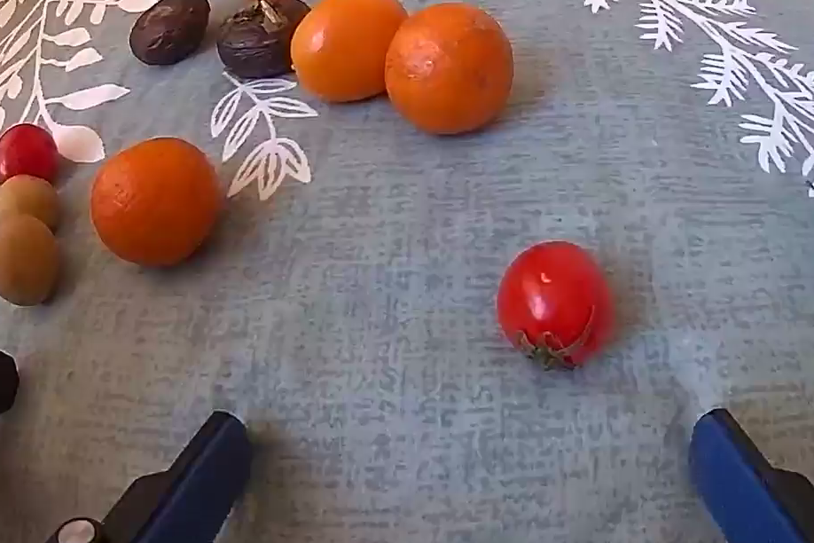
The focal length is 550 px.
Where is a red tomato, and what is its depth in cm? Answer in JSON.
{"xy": [552, 303], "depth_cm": 11.0}
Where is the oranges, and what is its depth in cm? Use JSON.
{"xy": [449, 66], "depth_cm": 14.3}
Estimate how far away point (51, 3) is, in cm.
26.4
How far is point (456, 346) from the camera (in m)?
0.125
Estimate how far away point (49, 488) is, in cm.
10.1
